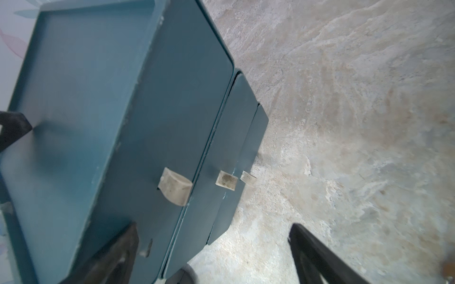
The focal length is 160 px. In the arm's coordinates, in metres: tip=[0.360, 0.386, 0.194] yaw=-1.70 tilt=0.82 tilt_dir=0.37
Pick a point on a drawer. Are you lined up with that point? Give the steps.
Drawer: at (206, 197)
Where the gripper would land if it went straight down: (270, 202)
Offset right in the picture ≈ -0.040 m
Offset up in the picture ≈ 0.014 m
Picture right, in the arm's axes = (cos(yaw), sin(yaw)) = (cos(-1.70), sin(-1.70)) = (-0.129, -0.992)
Picture up, in the arm's axes = (-sin(yaw), cos(yaw)) = (0.992, -0.129)
Move = offset right × picture right + offset up × picture up = -0.040 × (-0.129, -0.992) + 0.014 × (0.992, -0.129) = (0.019, 0.038) m
Target = tip + move = (0.360, 0.386) + (0.019, 0.038) = (0.379, 0.424) m
Distance to move = √(0.019² + 0.038²) = 0.042 m
Lined up (within 0.02 m)? 0.042 ≥ 0.02, so no
